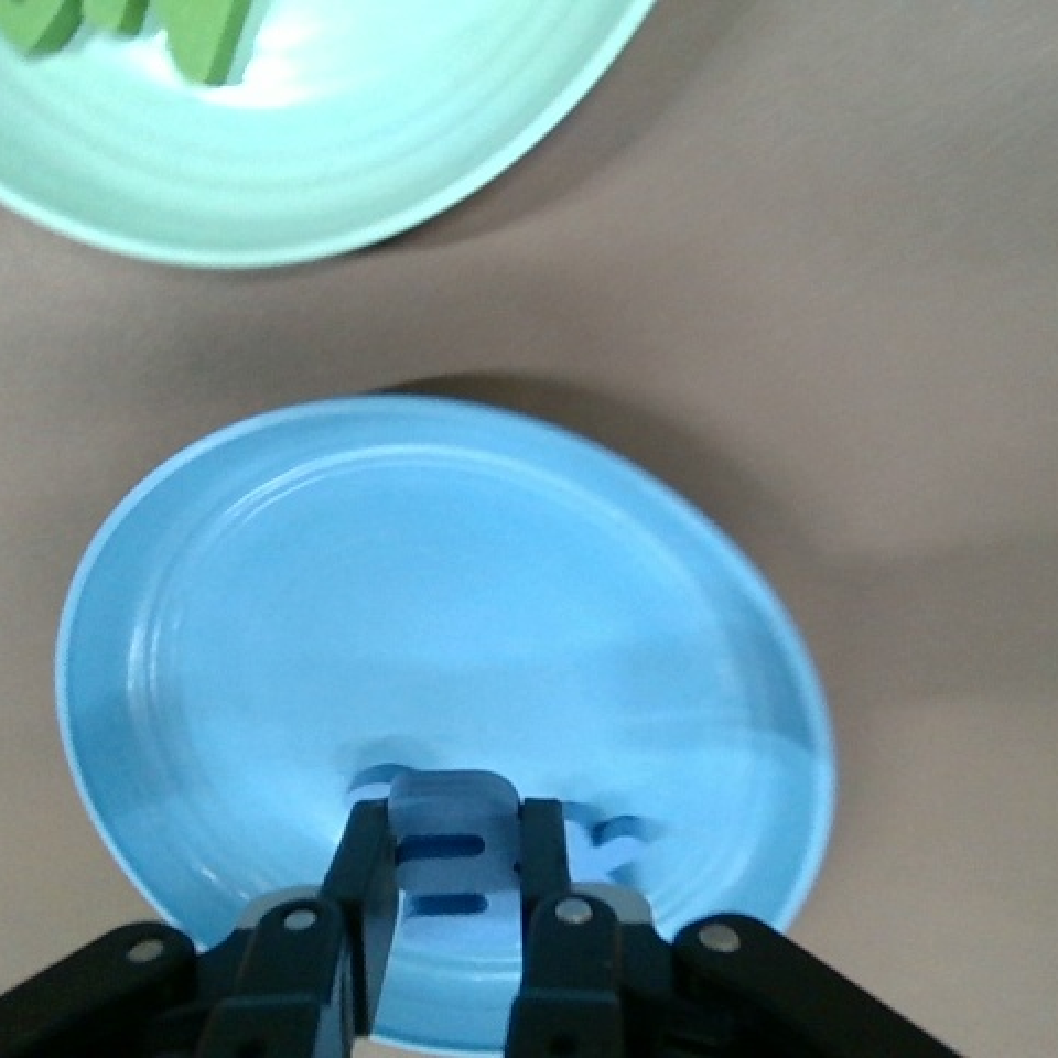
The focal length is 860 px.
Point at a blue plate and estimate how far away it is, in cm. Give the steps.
Location: (355, 589)
Edge pixels: (57, 676), (807, 658)
Size in the image = √((807 - 57)² + (676 - 658)²) = 750 px
True size ≈ 18.9 cm
Depth = focal length × true size / size in the image = 860 × 18.9 / 750 = 21.7 cm
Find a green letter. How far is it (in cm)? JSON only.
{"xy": [27, 34], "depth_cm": 17.3}
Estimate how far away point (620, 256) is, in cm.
18.7
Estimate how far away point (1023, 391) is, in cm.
18.4
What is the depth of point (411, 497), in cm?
20.8
